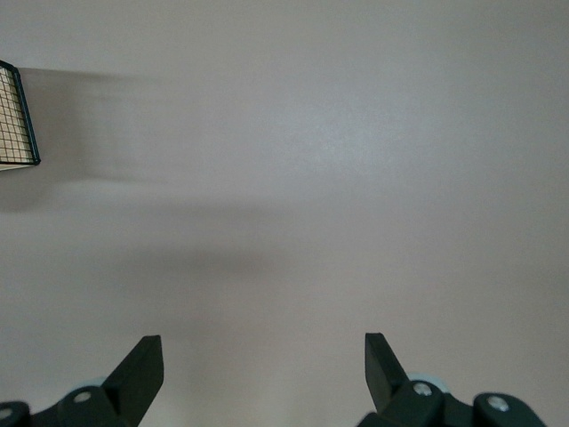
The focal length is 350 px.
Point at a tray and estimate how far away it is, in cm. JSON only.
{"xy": [18, 116], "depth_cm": 53.9}
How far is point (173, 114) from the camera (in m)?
0.557
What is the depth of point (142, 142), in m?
0.564
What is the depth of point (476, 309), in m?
0.599
